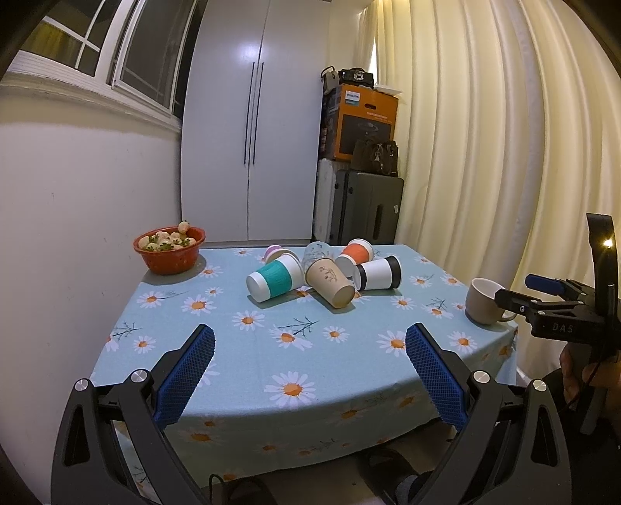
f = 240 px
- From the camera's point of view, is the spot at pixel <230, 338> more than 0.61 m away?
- No
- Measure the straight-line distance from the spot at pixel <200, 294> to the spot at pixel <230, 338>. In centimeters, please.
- 14.4 cm
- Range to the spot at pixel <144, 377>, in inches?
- 2.5 in
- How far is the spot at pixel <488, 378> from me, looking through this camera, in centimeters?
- 6.1 cm
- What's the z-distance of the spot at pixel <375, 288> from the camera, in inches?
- 19.5 in
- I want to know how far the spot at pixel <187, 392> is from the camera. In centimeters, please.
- 7.7 cm
